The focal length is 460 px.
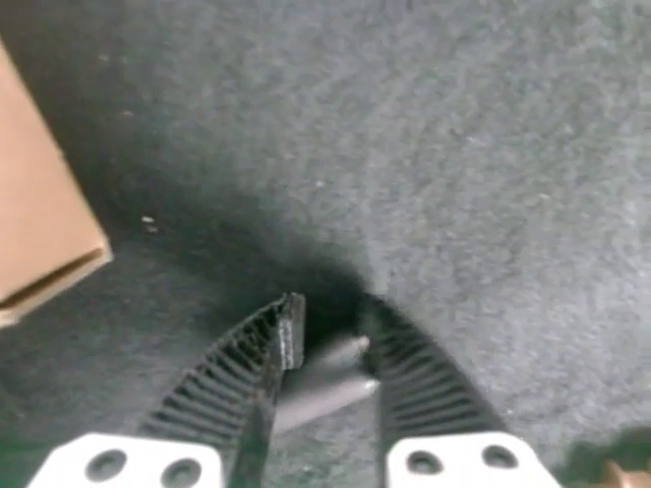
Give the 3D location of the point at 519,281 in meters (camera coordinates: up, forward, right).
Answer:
(-0.011, 0.117, 0.050)

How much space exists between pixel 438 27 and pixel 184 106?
0.202 feet

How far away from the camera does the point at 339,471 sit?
0.14 metres

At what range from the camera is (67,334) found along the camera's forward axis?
137mm

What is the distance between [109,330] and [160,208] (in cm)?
4.2

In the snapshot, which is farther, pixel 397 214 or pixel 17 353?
pixel 17 353

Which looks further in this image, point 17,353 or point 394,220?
point 17,353

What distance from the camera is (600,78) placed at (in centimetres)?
10.3

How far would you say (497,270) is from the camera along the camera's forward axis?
0.12m

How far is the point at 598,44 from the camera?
101 mm

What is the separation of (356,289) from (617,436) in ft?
0.28

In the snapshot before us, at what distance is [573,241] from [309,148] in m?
0.07

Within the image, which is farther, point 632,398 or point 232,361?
point 632,398

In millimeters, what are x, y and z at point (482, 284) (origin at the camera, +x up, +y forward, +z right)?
(-12, 118, 41)

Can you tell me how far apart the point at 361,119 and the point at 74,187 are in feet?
0.25

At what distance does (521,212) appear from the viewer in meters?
0.11

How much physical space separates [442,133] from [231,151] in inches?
2.01

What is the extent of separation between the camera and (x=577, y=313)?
119 millimetres

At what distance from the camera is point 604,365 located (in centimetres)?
12.3

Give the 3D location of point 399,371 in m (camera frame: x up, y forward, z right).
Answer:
(-0.029, 0.099, 0.017)

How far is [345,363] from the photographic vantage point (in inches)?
4.80
